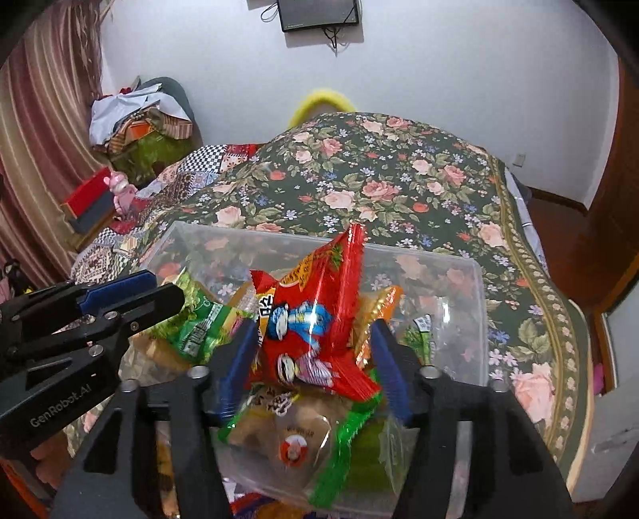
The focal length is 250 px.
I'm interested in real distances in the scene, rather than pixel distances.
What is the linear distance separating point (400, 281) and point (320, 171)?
33.8 centimetres

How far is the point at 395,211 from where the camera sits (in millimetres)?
365

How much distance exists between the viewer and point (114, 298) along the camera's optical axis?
0.382 feet

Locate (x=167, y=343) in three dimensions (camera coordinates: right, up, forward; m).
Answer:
(-0.100, -0.055, 0.145)

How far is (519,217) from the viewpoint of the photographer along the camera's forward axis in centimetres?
34.1

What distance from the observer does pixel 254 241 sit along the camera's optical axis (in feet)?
0.592

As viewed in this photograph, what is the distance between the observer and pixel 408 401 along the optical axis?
63 millimetres

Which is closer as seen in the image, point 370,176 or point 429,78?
point 370,176

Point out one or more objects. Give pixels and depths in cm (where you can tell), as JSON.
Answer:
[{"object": "clear plastic bin", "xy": [475, 319]}, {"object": "red chip bag", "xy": [316, 319], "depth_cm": 10.3}, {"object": "green pea packet", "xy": [200, 323], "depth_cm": 14.9}]

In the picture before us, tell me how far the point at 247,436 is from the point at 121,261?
26.14 inches

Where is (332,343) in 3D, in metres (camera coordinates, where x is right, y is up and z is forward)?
(0.009, -0.033, 0.102)

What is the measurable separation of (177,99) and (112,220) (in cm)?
91.5

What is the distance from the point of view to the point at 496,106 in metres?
0.876

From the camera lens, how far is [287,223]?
348 mm

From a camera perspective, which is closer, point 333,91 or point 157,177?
point 157,177

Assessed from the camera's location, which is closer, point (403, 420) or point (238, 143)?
point (403, 420)

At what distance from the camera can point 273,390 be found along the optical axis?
0.118 m

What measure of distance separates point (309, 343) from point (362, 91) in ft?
4.594
